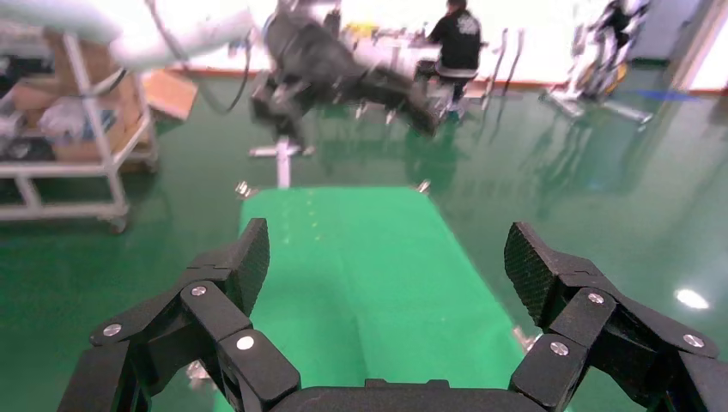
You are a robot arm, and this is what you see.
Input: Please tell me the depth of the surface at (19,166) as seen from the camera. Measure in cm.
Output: Depth: 137.7 cm.
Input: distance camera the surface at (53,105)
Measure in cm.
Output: It's roughly 129.6 cm from the lens.
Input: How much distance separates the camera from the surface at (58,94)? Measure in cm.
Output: 128.3 cm.
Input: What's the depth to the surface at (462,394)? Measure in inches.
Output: 2.9 in, roughly.
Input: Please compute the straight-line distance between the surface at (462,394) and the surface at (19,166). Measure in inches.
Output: About 73.1 in.
